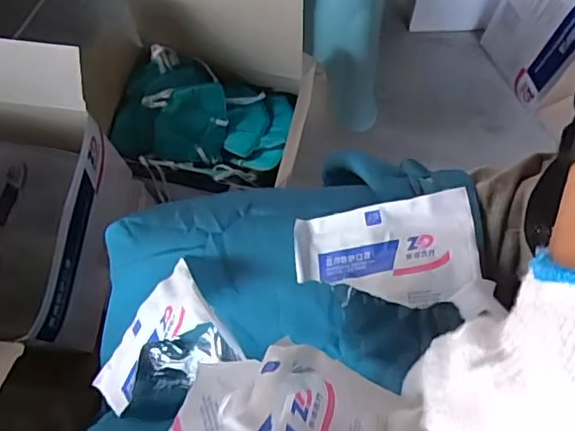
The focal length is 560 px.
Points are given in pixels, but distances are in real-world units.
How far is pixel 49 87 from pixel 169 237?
29.1 centimetres

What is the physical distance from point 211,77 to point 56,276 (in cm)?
35.3

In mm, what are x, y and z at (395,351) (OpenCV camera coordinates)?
(79, 100, 406)

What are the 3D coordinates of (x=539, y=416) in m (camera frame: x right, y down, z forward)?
(0.112, 0.089, 0.243)

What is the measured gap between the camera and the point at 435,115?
3.296 ft

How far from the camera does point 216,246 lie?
0.438 metres

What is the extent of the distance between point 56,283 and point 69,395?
0.150m

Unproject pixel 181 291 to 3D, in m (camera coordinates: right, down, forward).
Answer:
(-0.079, 0.056, 0.416)

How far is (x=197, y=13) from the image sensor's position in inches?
29.58

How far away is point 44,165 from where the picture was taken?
75.2cm

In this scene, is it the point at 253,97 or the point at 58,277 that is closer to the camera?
the point at 58,277

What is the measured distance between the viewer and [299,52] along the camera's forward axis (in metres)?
0.779

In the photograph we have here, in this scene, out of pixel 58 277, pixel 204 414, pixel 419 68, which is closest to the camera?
pixel 204 414

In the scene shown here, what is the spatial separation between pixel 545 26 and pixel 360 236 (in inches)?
25.59

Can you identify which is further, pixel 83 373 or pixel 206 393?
pixel 83 373

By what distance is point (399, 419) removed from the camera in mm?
335

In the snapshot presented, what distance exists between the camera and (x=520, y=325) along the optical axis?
264mm

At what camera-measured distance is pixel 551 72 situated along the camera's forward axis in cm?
88.4

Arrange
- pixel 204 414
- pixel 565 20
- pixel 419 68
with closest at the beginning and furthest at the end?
1. pixel 204 414
2. pixel 565 20
3. pixel 419 68

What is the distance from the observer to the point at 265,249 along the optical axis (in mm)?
430

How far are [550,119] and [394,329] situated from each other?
0.729m

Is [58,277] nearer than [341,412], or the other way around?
[341,412]

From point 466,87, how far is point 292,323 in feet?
2.474
